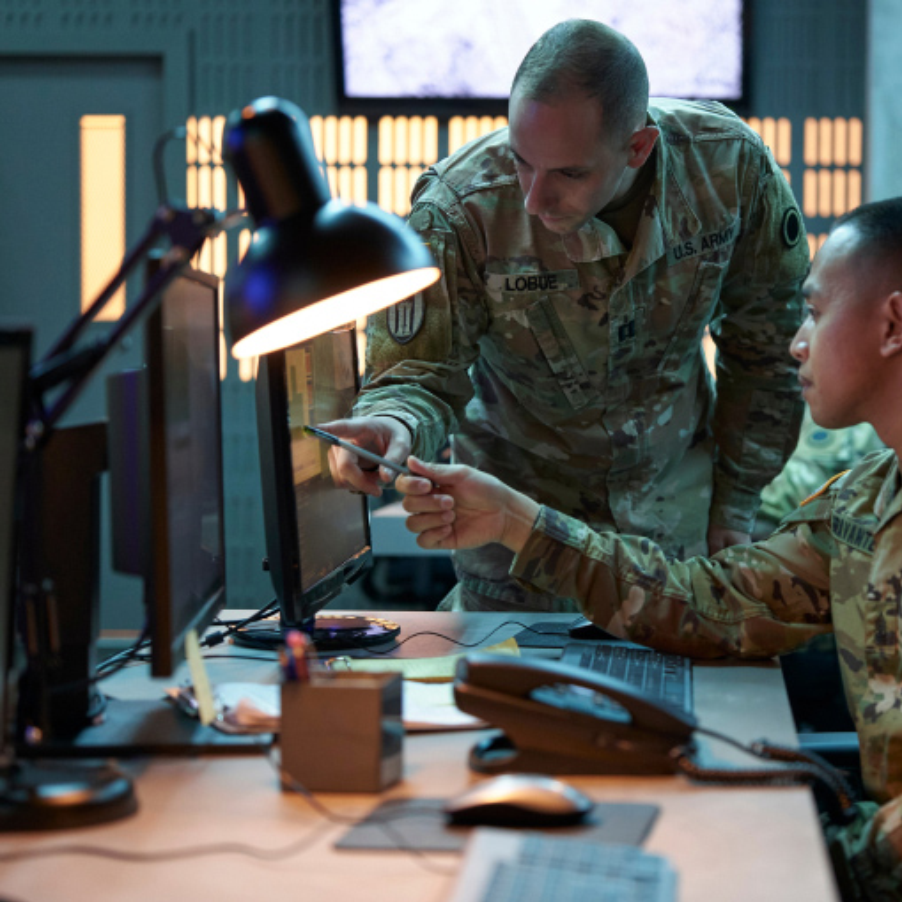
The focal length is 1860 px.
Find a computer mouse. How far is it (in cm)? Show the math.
Location: (520, 803)
Edges: (443, 805), (590, 801)
Size in pixels = √((590 - 443)² + (805 - 801)²) = 147 px
True size ≈ 11.2 cm
Depth = focal length · true size / size in pixels = 1860 · 11.2 / 147 = 141.7 cm
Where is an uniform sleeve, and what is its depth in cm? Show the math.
Location: (759, 348)
Edges: (741, 528), (769, 153)
Size in pixels = √((769 - 741)² + (528 - 153)²) = 376 px
True size ≈ 51.8 cm
Depth = focal length · true size / size in pixels = 1860 · 51.8 / 376 = 256.2 cm
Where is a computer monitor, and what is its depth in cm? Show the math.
Location: (140, 532)
Edges: (87, 755), (186, 270)
Size in pixels = √((186 - 87)² + (755 - 270)²) = 495 px
True size ≈ 43.5 cm
Depth = focal length · true size / size in pixels = 1860 · 43.5 / 495 = 163.5 cm
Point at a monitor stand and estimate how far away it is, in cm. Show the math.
Location: (323, 633)
Edges: (231, 635), (399, 631)
Size in pixels = √((399 - 231)² + (635 - 631)²) = 168 px
True size ≈ 18.6 cm
Depth = focal length · true size / size in pixels = 1860 · 18.6 / 168 = 205.9 cm
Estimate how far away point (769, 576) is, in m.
1.968
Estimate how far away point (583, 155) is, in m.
2.134
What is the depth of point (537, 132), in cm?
211.7
